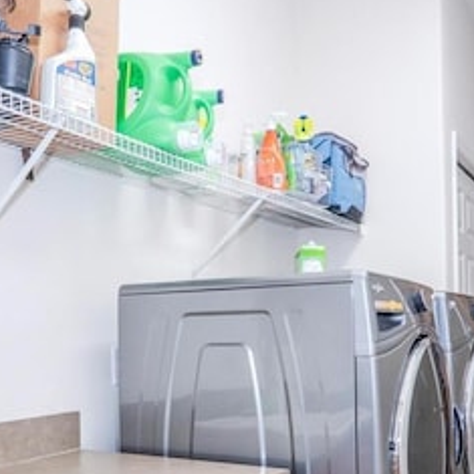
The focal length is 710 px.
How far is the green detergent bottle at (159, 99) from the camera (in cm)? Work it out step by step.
Edges: (193, 50), (194, 161)
True size ≈ 28.0 cm
Size in the image = √((194 - 193)² + (161 - 50)²) = 111 px
Distance from the camera = focal length · true size / size in the image = 710 · 28.0 / 111 = 179.1 cm
